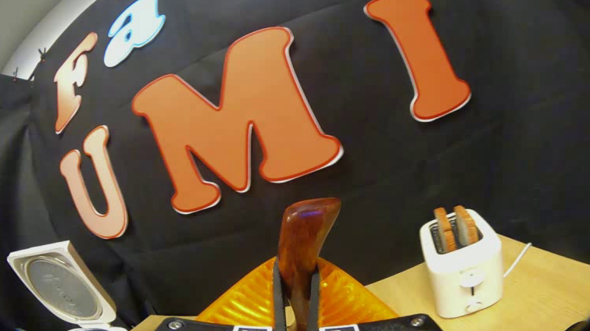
range offset pixel <187, 154> behind pixel <392, 320> - 15in
pixel <187, 154> ↔ pixel <392, 320> distance - 18in
lens-to-pixel <187, 115> distance - 17in
